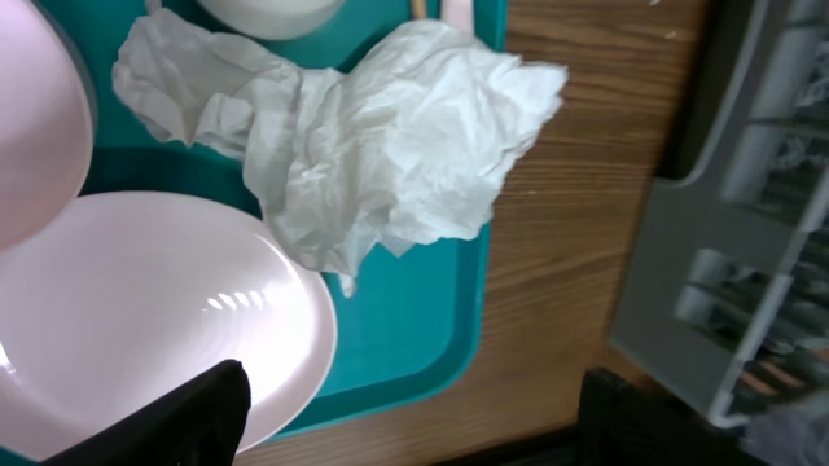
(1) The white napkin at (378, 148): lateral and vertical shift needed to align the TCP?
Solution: 0.6 inches left, 0.9 inches up
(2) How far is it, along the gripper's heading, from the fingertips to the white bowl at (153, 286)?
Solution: 4.8 inches
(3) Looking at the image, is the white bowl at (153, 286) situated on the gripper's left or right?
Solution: left
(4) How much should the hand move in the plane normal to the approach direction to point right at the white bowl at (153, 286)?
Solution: 5.7 inches left, 2.2 inches down
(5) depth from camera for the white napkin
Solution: 7.4 inches
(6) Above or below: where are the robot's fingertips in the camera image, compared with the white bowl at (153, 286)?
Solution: below
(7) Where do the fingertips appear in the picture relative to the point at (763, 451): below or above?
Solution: above
